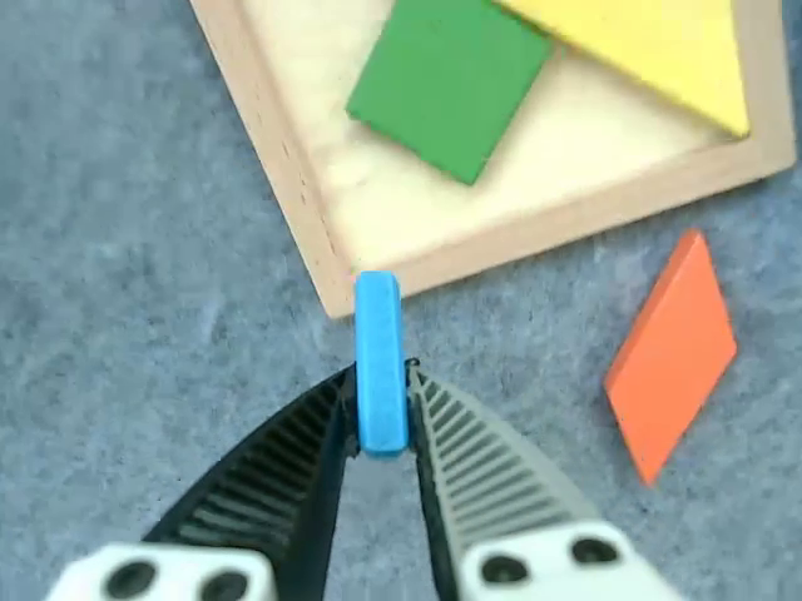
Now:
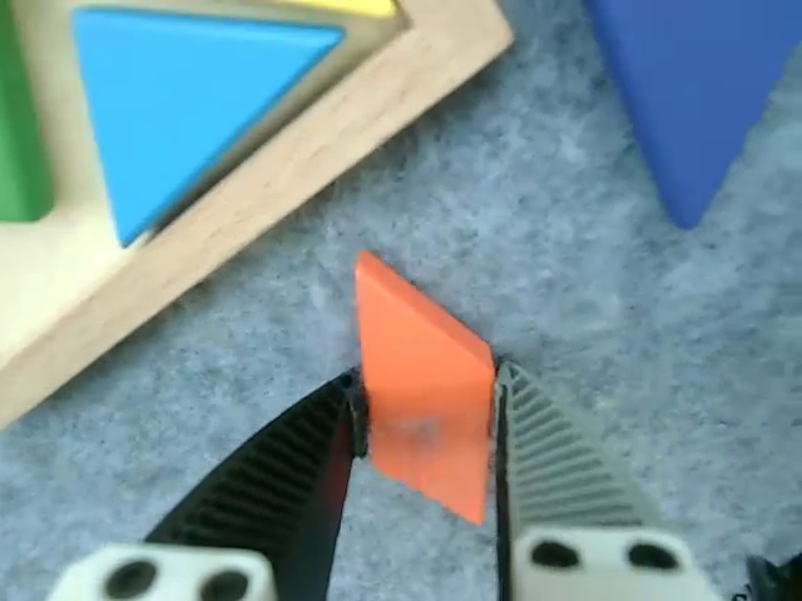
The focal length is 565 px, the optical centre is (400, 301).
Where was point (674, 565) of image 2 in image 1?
on the gripper
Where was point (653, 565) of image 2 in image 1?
on the gripper
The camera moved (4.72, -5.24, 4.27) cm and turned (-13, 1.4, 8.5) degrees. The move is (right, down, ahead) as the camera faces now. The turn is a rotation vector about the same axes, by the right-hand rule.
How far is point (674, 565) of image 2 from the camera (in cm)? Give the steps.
In image 1: it moves with the camera, so can't triangulate
Depth ≈ 7.2 cm
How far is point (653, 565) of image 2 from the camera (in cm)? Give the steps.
In image 1: it moves with the camera, so can't triangulate
Depth ≈ 7.4 cm
